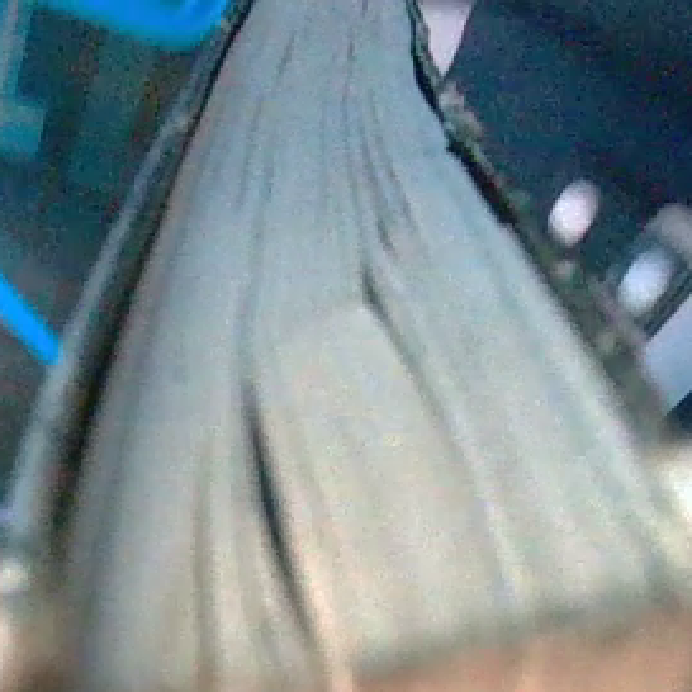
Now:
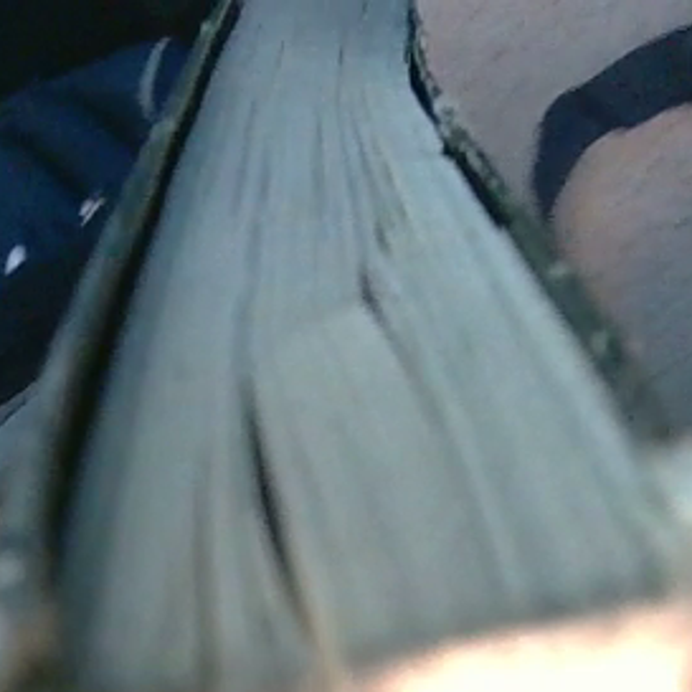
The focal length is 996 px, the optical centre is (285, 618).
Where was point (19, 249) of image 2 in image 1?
hidden
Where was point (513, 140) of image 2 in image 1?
out of view
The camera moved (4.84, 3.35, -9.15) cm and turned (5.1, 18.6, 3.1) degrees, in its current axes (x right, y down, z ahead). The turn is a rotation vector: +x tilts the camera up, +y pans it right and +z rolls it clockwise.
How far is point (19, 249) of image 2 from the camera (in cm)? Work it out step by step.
Same point in image 1: hidden, so can't triangulate
Depth ≈ 44.0 cm
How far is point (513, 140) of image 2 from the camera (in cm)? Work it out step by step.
Same point in image 1: out of view, so can't triangulate
Depth ≈ 35.5 cm
